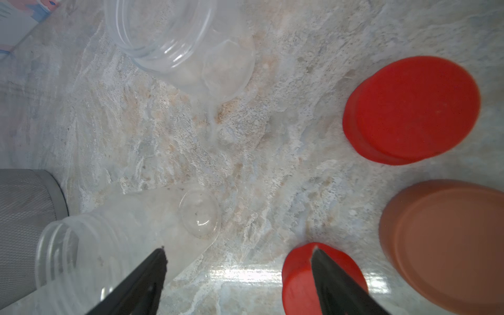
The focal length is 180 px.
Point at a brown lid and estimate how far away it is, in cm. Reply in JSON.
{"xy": [446, 246], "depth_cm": 11.8}
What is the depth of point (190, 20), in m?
0.104
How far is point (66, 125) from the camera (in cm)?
32.7
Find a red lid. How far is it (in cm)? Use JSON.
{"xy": [411, 109], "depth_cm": 11.7}
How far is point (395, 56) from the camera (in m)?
0.144
